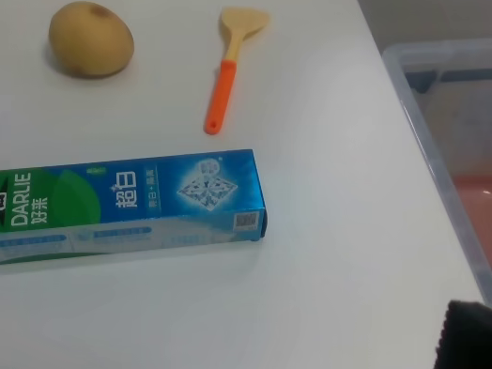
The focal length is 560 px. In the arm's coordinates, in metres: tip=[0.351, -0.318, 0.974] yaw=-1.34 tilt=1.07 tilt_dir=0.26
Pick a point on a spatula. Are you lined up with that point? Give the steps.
Spatula: at (231, 64)
Spot straight below the gripper: below the image
Error right in the image ~ 0.025 m
Error up in the image ~ 0.386 m
Image right, in the arm's axes = (cos(yaw), sin(yaw)) = (cos(-1.34), sin(-1.34)) = (0.229, -0.973)
Image up, in the arm's axes = (-sin(yaw), cos(yaw)) = (0.973, 0.229)
Move = error right * image right + error up * image up = 0.025 * (0.229, -0.973) + 0.386 * (0.973, 0.229) = (0.381, 0.064) m
Goal = tip + move = (0.351, -0.318) + (0.381, 0.064) = (0.732, -0.254) m
Distance to move = sqrt(0.381**2 + 0.064**2) = 0.386 m
Lined up (within 0.02 m)? 0.386 >= 0.02, so no
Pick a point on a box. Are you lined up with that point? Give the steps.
Box: at (93, 210)
Spot straight below the gripper: below the image
Error right in the image ~ -0.082 m
Error up in the image ~ 0.195 m
Image right, in the arm's axes = (cos(yaw), sin(yaw)) = (cos(-1.34), sin(-1.34)) = (0.229, -0.973)
Image up, in the arm's axes = (-sin(yaw), cos(yaw)) = (0.973, 0.229)
Move = error right * image right + error up * image up = -0.082 * (0.229, -0.973) + 0.195 * (0.973, 0.229) = (0.171, 0.124) m
Goal = tip + move = (0.351, -0.318) + (0.171, 0.124) = (0.522, -0.194) m
Distance to move = sqrt(0.171**2 + 0.124**2) = 0.211 m
Lined up (within 0.02 m)? 0.211 >= 0.02, so no
